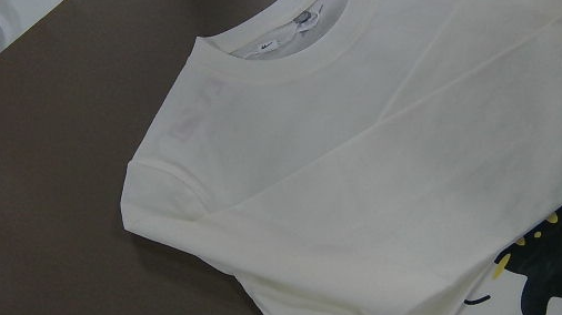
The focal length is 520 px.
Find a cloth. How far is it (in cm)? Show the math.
Pixel: (348, 150)
Edge pixels: (260, 14), (510, 243)
Size in the image = sqrt((510 - 260)^2 + (243 - 14)^2) = 339 px
True size: about 29.8 cm
Depth = focal length * true size / size in the image = 520 * 29.8 / 339 = 45.7 cm
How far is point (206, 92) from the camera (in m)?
0.46
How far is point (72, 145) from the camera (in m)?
0.46
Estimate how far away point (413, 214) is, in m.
0.40
